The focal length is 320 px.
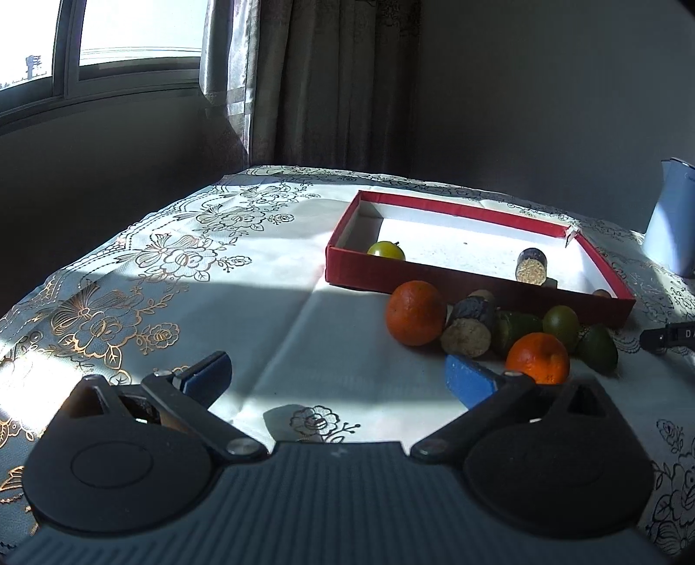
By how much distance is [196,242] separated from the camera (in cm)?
33.0

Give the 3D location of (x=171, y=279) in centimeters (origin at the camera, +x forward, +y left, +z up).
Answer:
(26.3, 15.0, -0.3)

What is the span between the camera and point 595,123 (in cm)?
88.5

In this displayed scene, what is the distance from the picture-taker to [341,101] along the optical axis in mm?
848

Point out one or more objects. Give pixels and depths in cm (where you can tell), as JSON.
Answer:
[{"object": "yellow-green fruit", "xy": [385, 251], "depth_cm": 26.7}, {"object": "round olive-green fruit", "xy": [560, 323], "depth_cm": 19.9}, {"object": "avocado", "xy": [600, 349], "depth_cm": 18.2}, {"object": "red box", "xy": [435, 280]}, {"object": "dark cut cylinder", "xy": [531, 266], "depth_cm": 27.5}]

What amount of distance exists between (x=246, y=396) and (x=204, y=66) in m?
0.79

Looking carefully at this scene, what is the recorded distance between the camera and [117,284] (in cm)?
24.7

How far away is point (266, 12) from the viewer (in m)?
0.55

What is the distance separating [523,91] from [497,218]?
1030mm

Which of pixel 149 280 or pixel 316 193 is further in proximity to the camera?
pixel 316 193

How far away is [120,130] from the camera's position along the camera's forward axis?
57.3 centimetres

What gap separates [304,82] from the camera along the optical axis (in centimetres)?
67.5

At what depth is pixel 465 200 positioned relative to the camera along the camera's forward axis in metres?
0.55

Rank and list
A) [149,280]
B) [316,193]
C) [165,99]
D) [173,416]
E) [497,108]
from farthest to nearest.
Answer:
[497,108]
[165,99]
[316,193]
[149,280]
[173,416]

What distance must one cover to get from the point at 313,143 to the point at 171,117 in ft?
1.27

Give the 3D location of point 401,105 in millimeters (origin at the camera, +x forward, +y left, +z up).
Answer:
(1172, -253, 690)

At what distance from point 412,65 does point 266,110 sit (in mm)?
821

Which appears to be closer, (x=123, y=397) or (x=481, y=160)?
(x=123, y=397)
